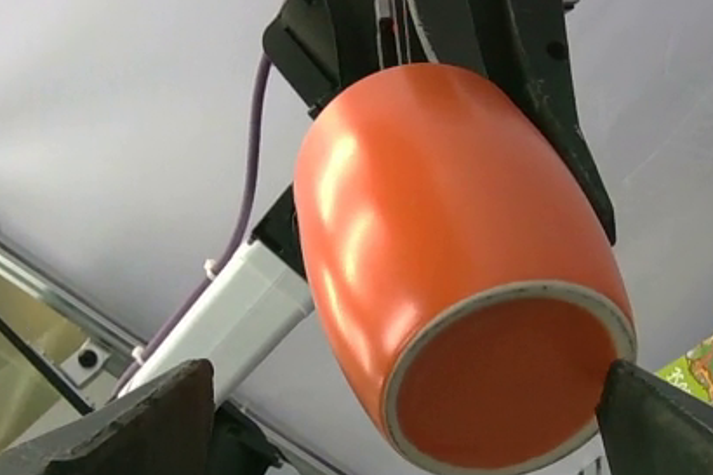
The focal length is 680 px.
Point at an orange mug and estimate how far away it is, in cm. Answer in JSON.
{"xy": [468, 293], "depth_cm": 12.9}
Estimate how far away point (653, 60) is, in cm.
59.1
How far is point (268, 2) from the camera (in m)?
0.64
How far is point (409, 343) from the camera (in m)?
0.13
